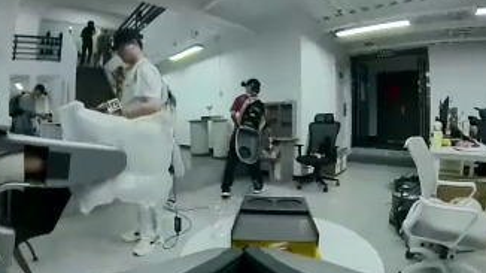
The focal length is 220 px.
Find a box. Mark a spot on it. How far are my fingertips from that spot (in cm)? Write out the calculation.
Where the fingertips would meet: at (232, 240), depth ~ 10.7 cm
Box: at (275, 228), depth ~ 52.6 cm
Forward = object depth - fingertip depth = 52.6 - 10.7 = 41.9 cm
Right of the fingertips ~ 7.7 cm
Down from the fingertips ~ 17.8 cm
Distance = sqrt(forward**2 + right**2 + down**2) = sqrt(41.9**2 + 7.7**2 + 17.8**2) = 46.2 cm
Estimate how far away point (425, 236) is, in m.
0.953
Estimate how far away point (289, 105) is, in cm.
338.0
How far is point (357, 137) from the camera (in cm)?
474.6
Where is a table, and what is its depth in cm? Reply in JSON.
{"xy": [357, 252], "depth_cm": 51.4}
